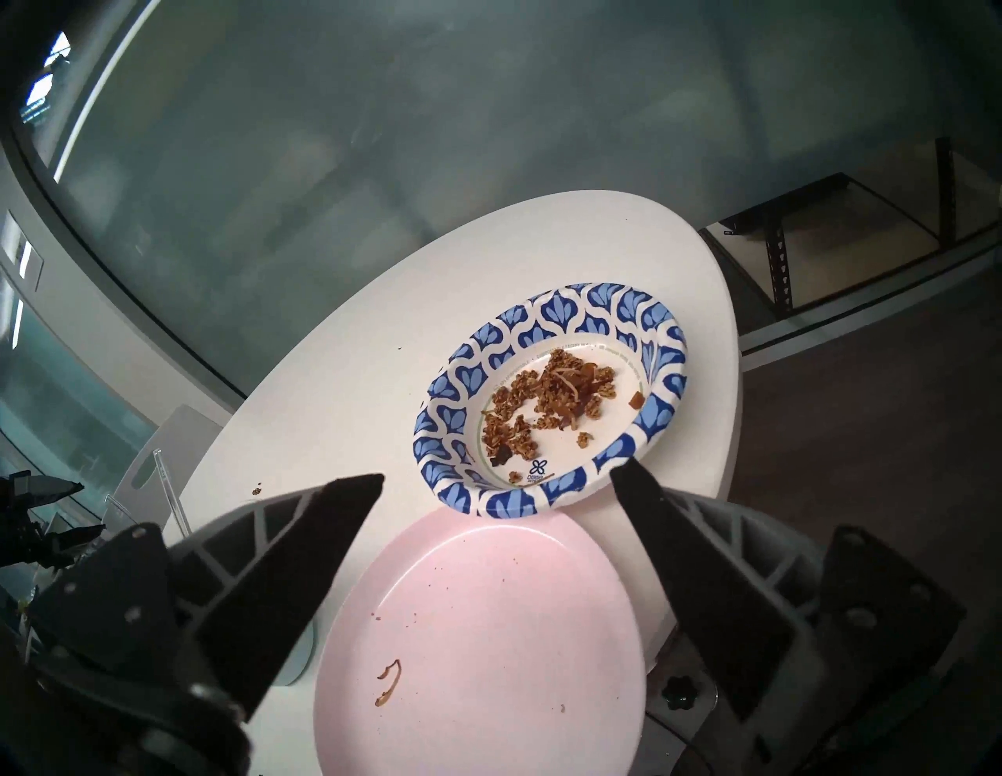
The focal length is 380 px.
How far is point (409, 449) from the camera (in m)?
0.33
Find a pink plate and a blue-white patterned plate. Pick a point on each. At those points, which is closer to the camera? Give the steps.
Pink plate: pixel (506, 620), depth ~ 18.0 cm
Blue-white patterned plate: pixel (610, 324), depth ~ 25.9 cm
Compare the depths: 18.0 < 25.9
Answer: pink plate
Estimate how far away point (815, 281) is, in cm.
99.9
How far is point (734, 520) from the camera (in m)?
0.07
